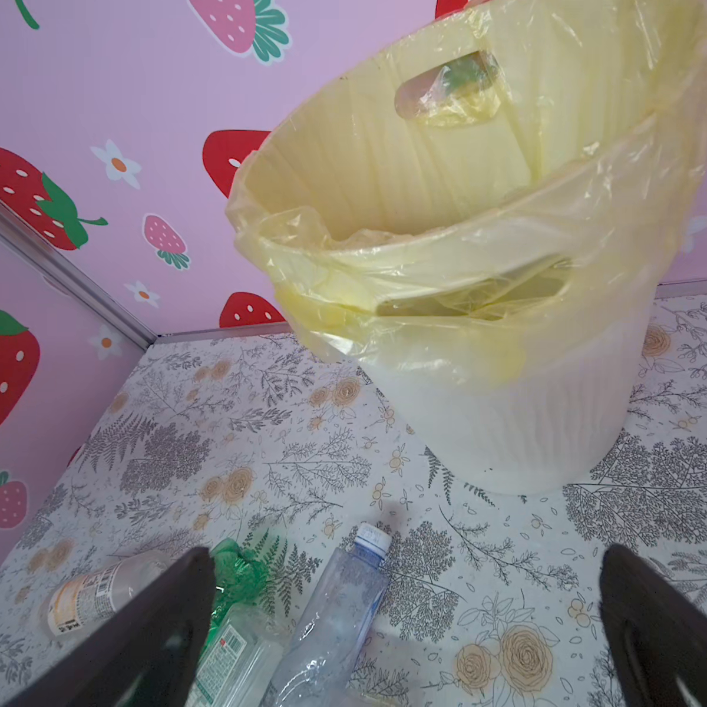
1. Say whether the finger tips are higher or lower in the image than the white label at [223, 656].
higher
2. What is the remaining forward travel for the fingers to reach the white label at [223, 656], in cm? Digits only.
12
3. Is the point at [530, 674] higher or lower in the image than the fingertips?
lower
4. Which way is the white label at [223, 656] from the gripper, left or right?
left
